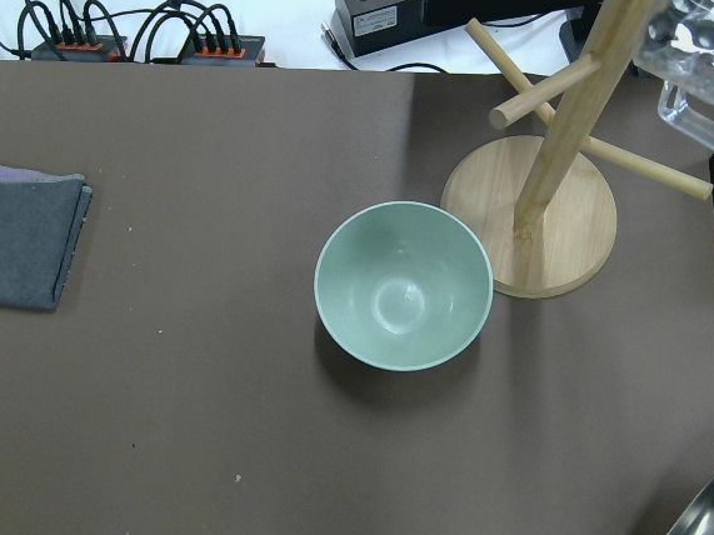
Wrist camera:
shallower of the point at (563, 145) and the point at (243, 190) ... point at (563, 145)
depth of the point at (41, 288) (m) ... 0.50
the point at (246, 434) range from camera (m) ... 0.46
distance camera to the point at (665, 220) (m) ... 0.50
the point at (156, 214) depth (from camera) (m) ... 0.53
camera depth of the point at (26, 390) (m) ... 0.49
